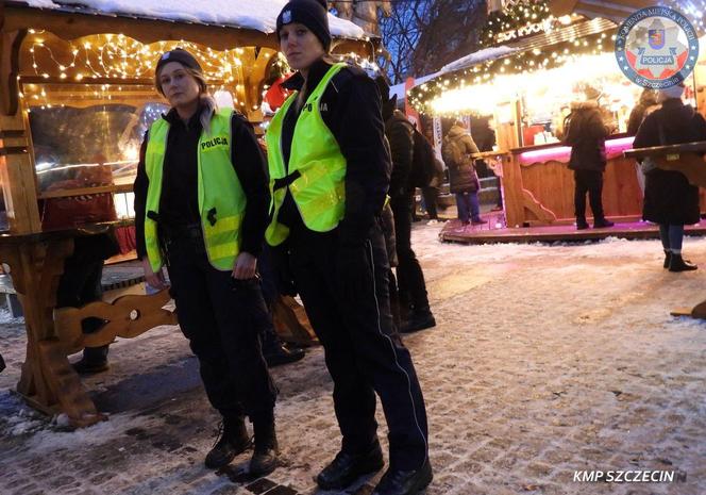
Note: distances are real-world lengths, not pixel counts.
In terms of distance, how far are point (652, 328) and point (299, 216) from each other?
3.13 metres

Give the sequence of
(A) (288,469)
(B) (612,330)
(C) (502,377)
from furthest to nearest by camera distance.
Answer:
(B) (612,330)
(C) (502,377)
(A) (288,469)

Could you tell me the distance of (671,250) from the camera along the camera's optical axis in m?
6.44

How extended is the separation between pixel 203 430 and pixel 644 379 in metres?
2.49

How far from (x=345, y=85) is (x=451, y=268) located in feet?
19.4

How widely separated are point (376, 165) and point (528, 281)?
4678 millimetres

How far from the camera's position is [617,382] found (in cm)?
358

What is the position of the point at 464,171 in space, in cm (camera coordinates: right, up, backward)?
(208, 141, -1201)

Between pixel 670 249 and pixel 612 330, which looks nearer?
pixel 612 330

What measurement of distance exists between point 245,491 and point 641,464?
167 cm

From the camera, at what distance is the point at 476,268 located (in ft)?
26.0

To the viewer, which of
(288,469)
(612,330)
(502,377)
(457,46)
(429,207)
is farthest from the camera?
(457,46)

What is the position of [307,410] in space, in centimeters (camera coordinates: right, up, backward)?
(-26, -94, -369)

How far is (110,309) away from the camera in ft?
14.6

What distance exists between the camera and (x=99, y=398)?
455 centimetres

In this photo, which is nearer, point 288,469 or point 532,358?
point 288,469

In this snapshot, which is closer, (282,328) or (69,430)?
(69,430)

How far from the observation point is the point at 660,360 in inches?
152

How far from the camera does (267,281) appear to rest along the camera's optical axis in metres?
4.98

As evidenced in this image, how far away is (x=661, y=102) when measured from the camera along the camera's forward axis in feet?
21.6

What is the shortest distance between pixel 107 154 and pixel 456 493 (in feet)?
20.2

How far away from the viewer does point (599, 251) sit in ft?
26.5

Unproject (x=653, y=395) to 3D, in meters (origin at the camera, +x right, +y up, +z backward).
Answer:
(1.56, -0.77, -3.33)
